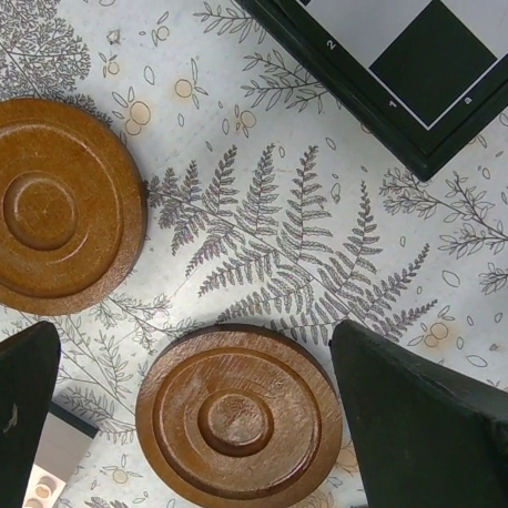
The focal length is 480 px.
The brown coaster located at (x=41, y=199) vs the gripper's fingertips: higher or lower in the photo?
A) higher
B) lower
A
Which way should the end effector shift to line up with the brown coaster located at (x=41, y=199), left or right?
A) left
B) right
A
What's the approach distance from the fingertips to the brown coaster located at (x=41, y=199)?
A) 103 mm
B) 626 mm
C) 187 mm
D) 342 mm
A
